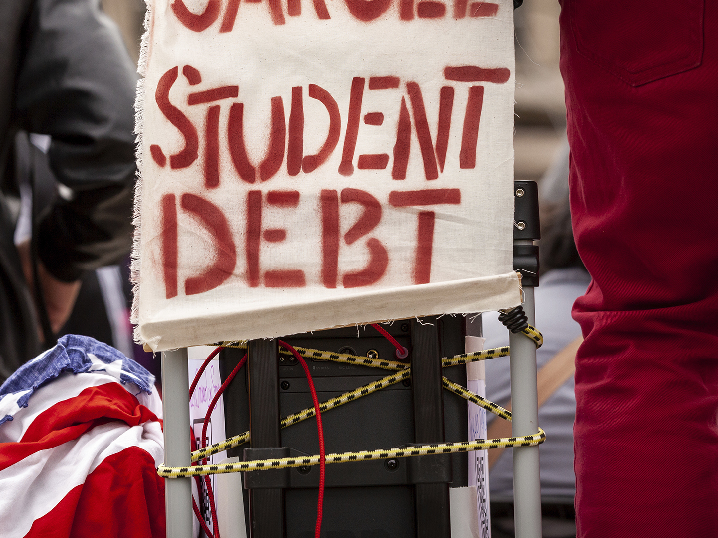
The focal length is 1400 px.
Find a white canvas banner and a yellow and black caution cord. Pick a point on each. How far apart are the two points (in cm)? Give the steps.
White canvas banner: at (322, 113), depth ≈ 111.1 cm
Yellow and black caution cord: at (355, 395), depth ≈ 110.6 cm
Difference in the image plane ≈ 22.5 cm
Depth difference = 111.1 - 110.6 = 0.5 cm
Distance = √(difference in the image plane² + depth difference²) = √(22.5² + 0.5²) = 22.5 cm
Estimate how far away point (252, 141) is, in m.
1.107
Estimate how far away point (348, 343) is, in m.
1.125
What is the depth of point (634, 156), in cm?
104.6
